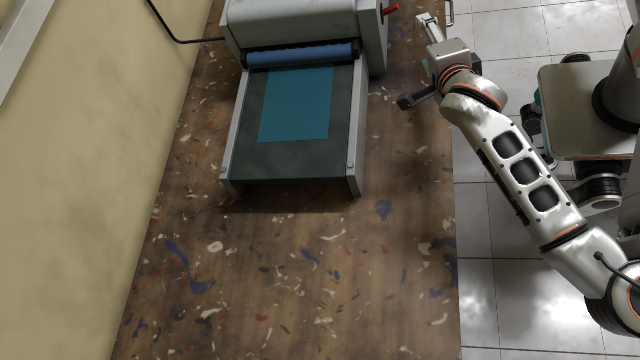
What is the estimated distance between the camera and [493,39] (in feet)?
6.886

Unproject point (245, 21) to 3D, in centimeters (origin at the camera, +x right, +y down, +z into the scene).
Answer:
(-15.8, -33.5, 99.7)

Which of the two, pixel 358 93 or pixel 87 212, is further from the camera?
pixel 358 93

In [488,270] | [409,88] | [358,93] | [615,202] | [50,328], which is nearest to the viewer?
[50,328]

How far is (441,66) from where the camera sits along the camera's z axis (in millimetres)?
758

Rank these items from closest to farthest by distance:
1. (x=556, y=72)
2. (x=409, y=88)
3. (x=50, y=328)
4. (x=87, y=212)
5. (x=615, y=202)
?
(x=50, y=328) → (x=87, y=212) → (x=409, y=88) → (x=615, y=202) → (x=556, y=72)

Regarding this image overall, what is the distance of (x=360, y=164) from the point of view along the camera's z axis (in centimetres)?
95.3

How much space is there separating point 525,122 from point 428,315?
38.37 inches

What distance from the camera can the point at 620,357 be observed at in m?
1.411

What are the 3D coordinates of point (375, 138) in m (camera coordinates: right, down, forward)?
(0.121, -0.090, 1.024)

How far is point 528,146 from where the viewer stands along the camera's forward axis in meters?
0.649

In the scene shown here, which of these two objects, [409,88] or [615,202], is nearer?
[409,88]

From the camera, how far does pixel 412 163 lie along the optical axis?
97.4 cm

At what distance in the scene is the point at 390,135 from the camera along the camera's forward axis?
102.0 cm

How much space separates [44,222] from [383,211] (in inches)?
23.67

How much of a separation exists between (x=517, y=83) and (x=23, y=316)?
1.878 metres

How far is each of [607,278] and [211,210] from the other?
0.743 metres

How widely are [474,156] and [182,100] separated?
1152 mm

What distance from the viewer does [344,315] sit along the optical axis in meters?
0.854

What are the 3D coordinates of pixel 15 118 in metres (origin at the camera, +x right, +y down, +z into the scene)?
(-0.469, -0.095, 0.726)

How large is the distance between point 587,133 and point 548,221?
690 mm

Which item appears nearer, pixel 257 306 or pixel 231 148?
pixel 257 306

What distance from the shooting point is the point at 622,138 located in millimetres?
1156
